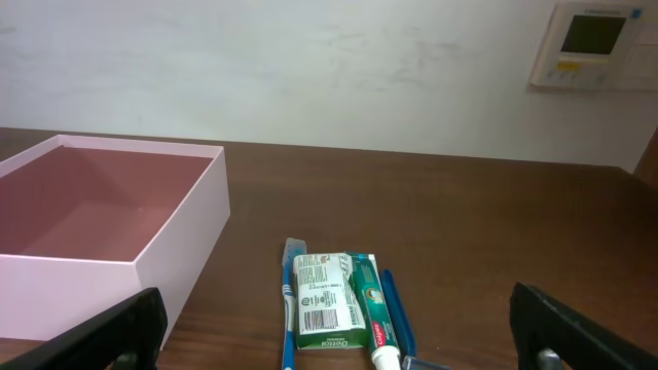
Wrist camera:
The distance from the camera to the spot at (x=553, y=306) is 77 mm.
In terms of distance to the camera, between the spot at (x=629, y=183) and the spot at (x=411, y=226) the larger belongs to the spot at (x=629, y=183).
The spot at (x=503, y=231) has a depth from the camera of 425 mm.
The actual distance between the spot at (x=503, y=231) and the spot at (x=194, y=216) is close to 368 mm.
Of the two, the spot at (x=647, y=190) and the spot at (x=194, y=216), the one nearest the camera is the spot at (x=194, y=216).
